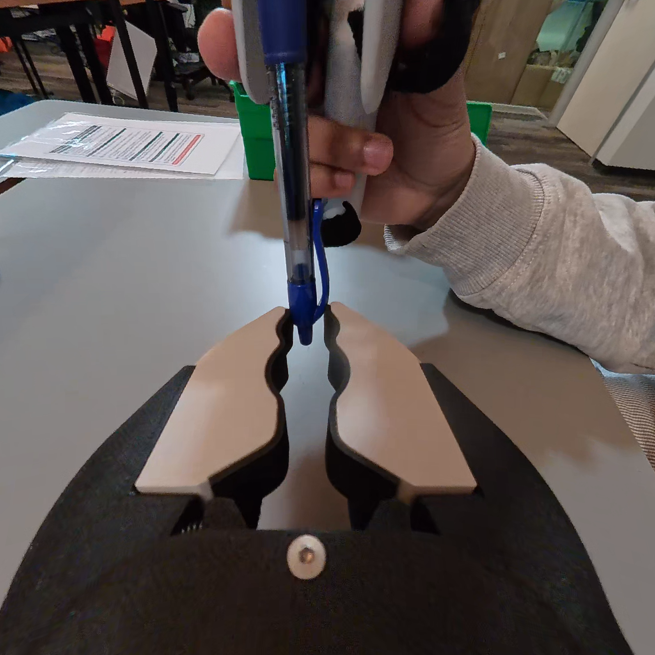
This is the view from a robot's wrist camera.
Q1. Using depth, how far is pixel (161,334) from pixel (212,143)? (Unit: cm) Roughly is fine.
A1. 39 centimetres

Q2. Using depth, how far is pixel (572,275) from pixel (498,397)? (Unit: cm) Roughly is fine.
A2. 10 centimetres

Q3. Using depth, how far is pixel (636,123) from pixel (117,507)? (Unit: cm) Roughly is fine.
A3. 333 centimetres

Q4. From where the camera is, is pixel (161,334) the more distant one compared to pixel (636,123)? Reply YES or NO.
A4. NO

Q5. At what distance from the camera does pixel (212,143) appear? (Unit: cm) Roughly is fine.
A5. 50 centimetres

